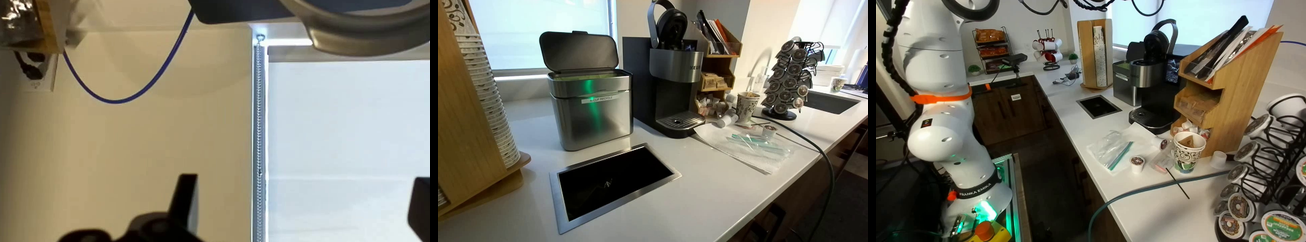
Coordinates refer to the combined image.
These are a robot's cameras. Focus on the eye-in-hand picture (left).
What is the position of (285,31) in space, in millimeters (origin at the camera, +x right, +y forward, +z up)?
(155, 880, 197)

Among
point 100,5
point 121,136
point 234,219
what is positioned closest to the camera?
point 234,219

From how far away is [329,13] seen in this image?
18.9 centimetres

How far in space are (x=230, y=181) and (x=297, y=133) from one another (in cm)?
19.6

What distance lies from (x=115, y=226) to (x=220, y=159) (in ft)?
0.79

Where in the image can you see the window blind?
(419, 130)

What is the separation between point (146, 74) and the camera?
835 mm

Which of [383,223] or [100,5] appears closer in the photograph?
[383,223]

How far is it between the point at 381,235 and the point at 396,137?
0.21 meters

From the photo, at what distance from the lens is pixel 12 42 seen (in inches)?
11.51

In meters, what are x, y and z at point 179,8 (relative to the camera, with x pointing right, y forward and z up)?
(-0.074, 0.864, 0.239)

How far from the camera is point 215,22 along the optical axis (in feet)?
1.32

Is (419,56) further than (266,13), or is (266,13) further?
(419,56)

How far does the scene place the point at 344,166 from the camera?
82.0cm

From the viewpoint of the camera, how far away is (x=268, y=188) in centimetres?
82.3

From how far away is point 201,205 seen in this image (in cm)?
75.7

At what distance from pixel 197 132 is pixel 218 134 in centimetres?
4.5

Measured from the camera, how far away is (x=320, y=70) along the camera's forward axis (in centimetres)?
88.6
